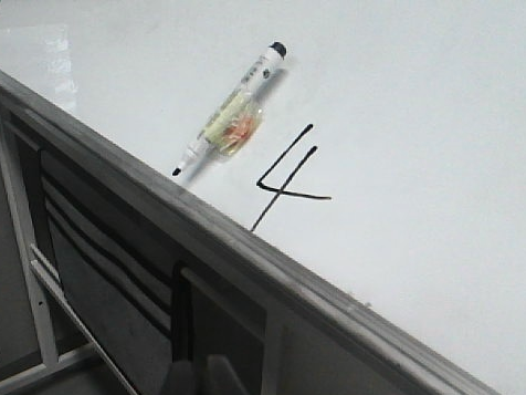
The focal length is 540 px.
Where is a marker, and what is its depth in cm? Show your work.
Position in the image: (269, 61)
Endpoints: (174, 175), (283, 45)
Span in pixels = sqrt((283 - 174)^2 + (175 - 45)^2) = 170 px
True span: about 13.6 cm
Distance from the camera = focal length * true span / span in pixels = 540 * 13.6 / 170 = 43.2 cm
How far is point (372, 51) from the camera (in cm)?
39.4
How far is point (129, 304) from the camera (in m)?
0.733
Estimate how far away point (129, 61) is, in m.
0.589
